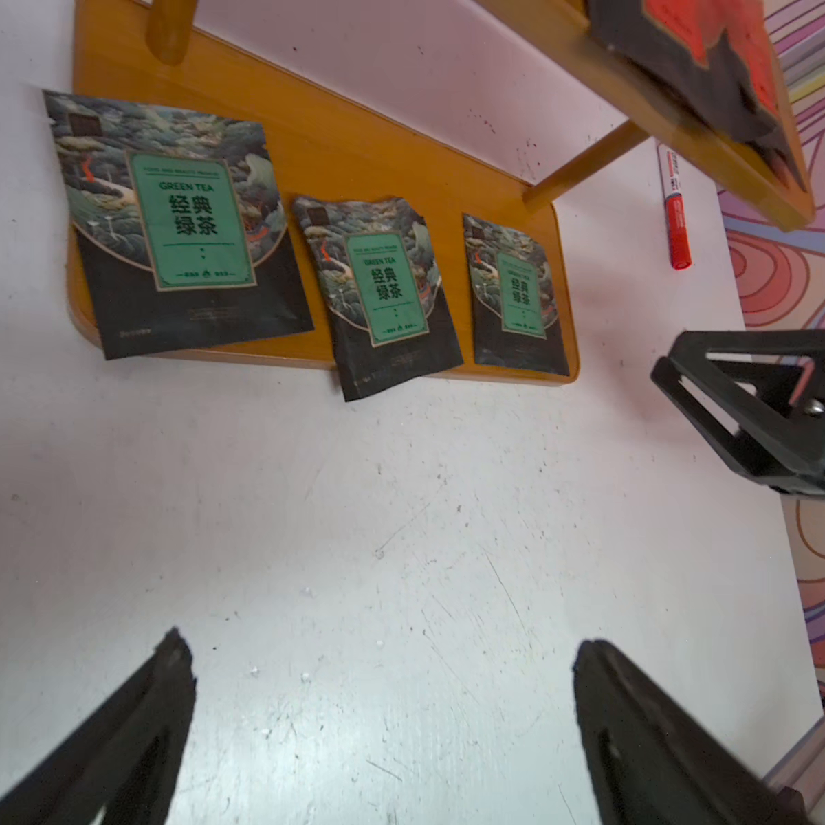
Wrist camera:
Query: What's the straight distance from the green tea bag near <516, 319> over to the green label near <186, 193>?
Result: 0.189 metres
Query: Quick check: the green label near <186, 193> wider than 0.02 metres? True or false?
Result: true
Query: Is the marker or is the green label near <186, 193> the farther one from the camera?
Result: the marker
